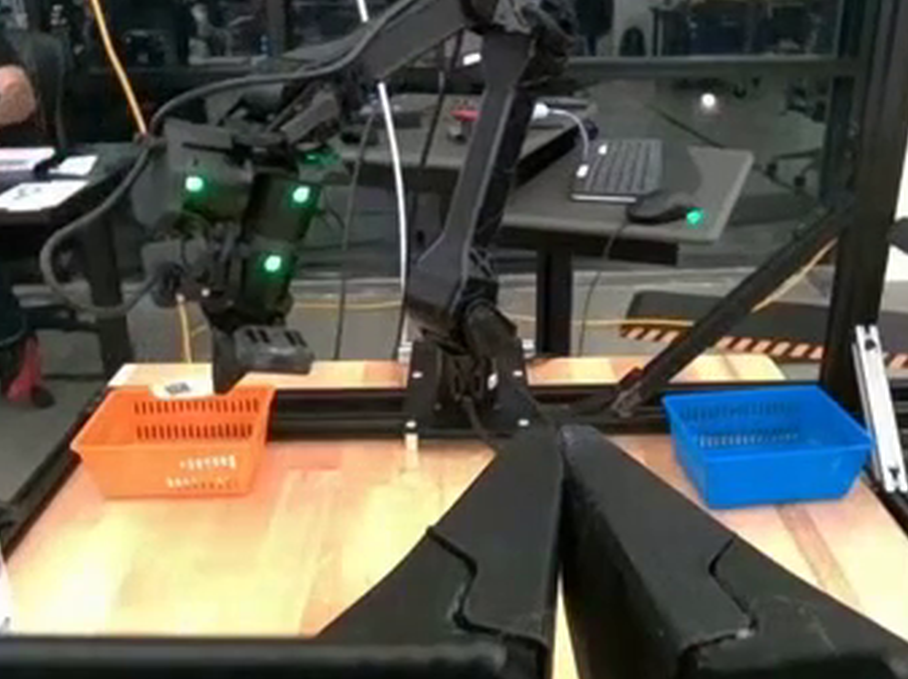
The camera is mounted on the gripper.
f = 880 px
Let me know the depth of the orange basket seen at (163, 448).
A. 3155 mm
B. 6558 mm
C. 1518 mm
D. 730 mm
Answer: D
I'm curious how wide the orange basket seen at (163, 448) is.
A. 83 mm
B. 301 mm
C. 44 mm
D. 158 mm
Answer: D
